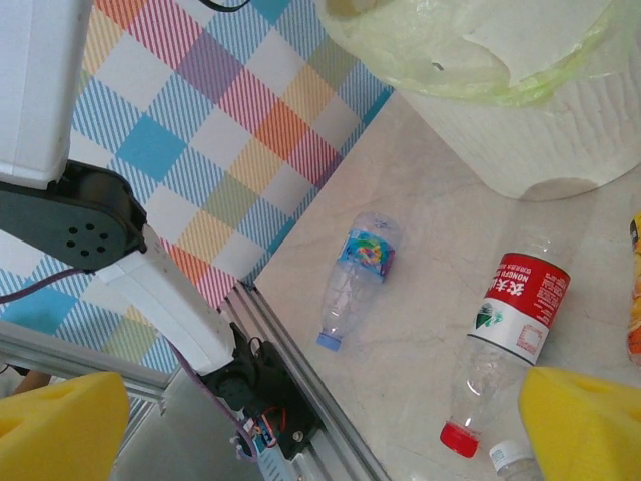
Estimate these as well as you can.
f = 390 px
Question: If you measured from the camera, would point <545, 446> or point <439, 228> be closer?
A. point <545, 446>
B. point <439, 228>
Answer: A

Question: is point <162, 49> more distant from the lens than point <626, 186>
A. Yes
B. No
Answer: A

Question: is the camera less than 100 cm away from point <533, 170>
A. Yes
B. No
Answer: A

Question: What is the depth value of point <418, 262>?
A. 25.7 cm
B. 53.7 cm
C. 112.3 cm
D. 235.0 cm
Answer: B

